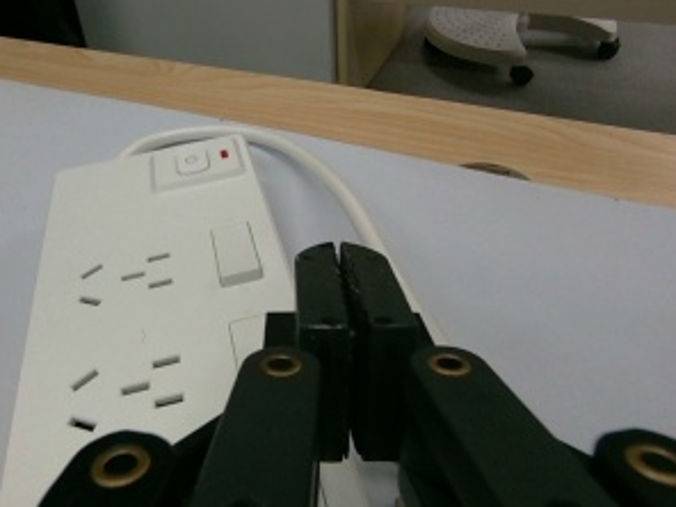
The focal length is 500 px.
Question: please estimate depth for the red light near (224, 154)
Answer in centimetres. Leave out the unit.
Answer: 20.6

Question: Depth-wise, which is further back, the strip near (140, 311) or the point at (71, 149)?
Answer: point at (71, 149)

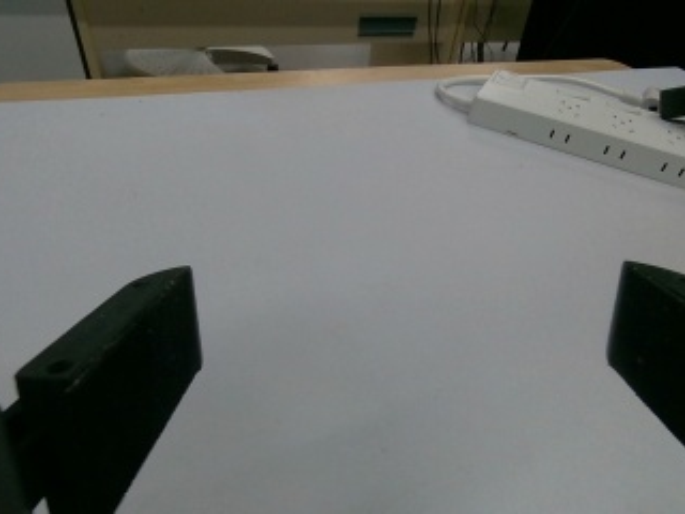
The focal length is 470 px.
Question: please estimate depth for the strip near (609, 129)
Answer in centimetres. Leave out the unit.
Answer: 36.8

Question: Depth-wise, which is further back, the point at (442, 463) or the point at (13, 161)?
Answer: point at (13, 161)

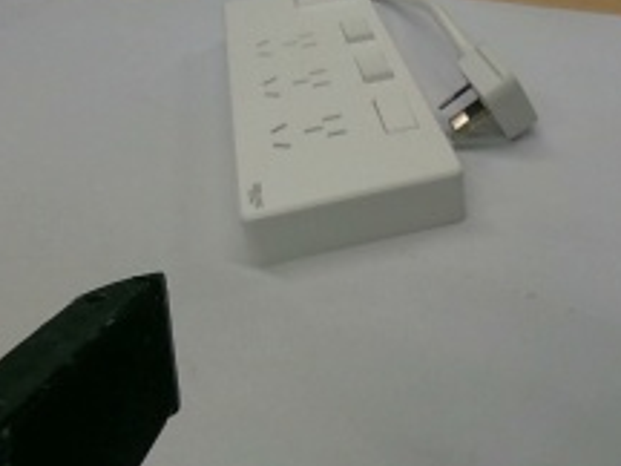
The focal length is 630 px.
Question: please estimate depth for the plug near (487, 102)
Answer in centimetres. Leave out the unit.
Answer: 26.0

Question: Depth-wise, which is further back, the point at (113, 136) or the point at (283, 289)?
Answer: point at (113, 136)

